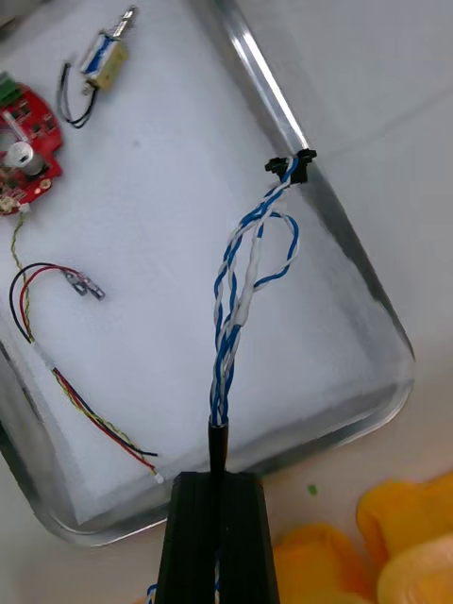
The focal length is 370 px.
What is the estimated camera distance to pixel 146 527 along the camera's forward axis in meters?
0.232

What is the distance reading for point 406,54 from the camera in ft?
0.744

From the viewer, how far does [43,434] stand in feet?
0.860

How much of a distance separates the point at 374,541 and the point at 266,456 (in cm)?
9.8

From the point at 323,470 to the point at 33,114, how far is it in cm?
30.9

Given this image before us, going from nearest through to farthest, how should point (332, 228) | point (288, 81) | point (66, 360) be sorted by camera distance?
point (332, 228) < point (288, 81) < point (66, 360)

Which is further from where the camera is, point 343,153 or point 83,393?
point 83,393

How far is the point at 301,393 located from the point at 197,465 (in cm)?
8.6

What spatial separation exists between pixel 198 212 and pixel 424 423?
20.3 centimetres

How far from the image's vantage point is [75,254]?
254mm

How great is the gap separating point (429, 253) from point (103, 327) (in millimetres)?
219

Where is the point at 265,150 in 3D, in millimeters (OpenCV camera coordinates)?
(30, -96, 236)

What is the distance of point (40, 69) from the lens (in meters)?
0.247

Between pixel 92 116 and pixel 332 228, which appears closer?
pixel 332 228

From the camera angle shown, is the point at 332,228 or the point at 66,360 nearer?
the point at 332,228

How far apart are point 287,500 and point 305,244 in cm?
17.5

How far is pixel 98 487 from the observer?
0.257 metres

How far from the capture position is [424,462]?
0.245 metres

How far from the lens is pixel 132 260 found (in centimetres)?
25.0

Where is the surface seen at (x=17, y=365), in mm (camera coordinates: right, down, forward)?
(-143, 46, 263)

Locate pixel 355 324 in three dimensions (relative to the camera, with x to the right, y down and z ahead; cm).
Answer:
(8.8, 1.4, 23.9)

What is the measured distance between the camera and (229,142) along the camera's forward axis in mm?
238

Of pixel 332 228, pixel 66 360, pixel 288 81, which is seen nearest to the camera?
pixel 332 228
